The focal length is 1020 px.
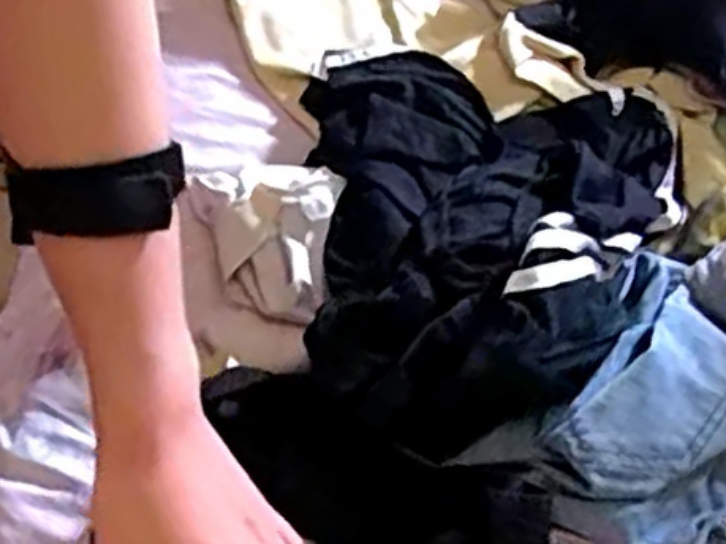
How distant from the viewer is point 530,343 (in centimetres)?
53.1

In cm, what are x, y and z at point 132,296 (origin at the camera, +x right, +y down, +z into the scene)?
(-8.5, 0.9, 37.4)

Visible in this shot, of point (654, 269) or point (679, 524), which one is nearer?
point (679, 524)

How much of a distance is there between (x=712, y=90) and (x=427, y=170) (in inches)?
7.98

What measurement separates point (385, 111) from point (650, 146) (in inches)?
6.71

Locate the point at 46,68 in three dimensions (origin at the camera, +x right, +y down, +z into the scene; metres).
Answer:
(-0.112, -0.072, 0.360)

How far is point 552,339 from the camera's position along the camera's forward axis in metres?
0.54

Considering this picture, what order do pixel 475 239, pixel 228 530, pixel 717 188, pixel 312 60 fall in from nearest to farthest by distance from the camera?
pixel 228 530 → pixel 475 239 → pixel 717 188 → pixel 312 60

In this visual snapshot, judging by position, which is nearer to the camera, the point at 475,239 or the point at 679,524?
the point at 679,524

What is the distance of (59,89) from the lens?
36.0 cm

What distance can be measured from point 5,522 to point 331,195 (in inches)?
11.30

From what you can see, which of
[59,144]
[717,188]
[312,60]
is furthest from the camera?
[312,60]

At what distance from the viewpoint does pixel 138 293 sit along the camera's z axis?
376mm

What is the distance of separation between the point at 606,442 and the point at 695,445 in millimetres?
47

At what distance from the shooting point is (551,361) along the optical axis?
53.2 centimetres

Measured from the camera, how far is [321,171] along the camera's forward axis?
64.4 cm

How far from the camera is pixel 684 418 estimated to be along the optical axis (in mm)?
528

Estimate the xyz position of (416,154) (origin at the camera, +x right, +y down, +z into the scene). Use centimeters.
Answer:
(3.3, -7.3, 63.5)

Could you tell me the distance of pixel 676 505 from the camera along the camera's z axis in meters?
0.52

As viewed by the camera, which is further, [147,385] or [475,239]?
[475,239]

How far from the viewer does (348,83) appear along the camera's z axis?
0.69 m

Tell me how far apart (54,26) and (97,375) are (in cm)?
12.8

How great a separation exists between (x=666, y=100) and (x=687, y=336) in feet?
0.63
